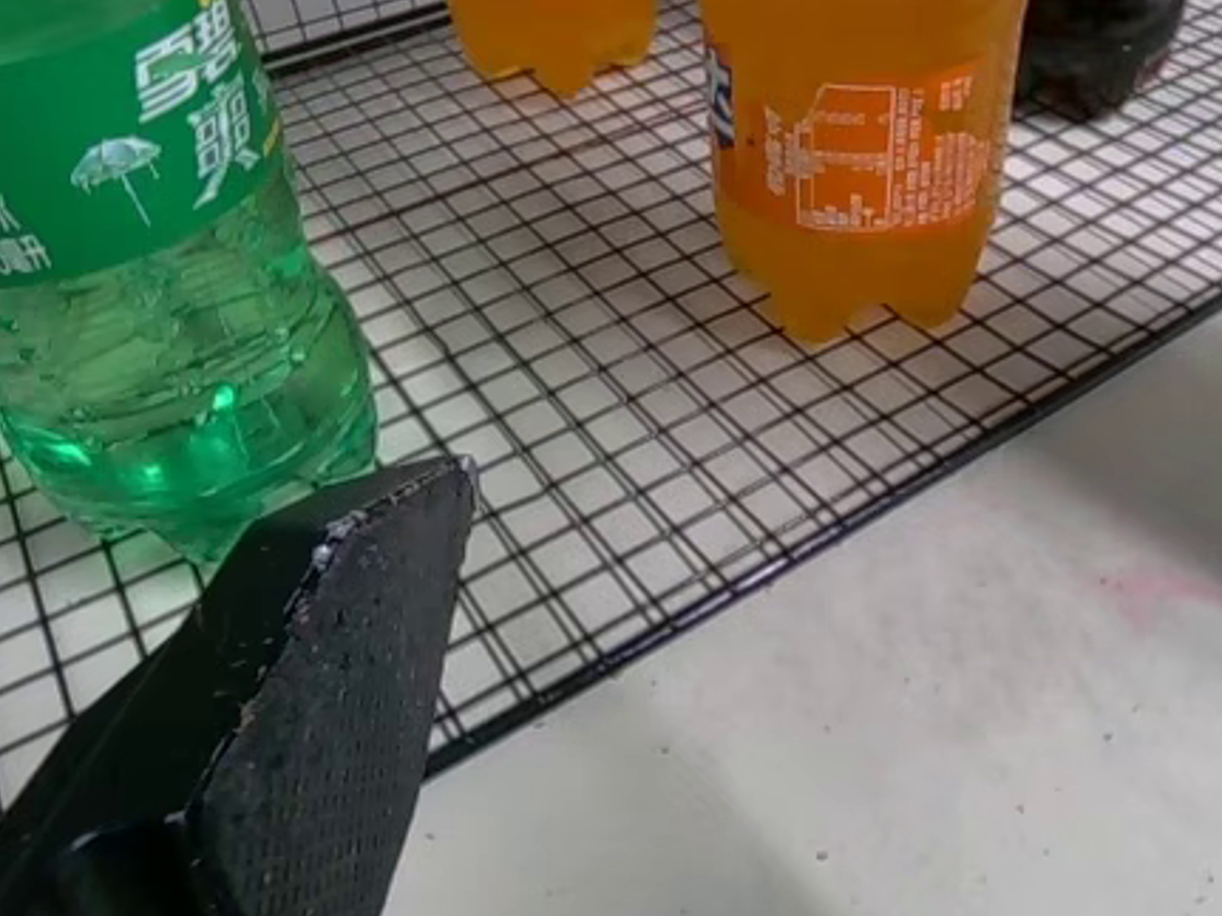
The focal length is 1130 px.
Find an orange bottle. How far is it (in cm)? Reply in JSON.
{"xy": [863, 21], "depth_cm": 19.4}
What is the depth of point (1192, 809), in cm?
16.3
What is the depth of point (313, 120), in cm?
32.8
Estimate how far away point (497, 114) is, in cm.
32.9
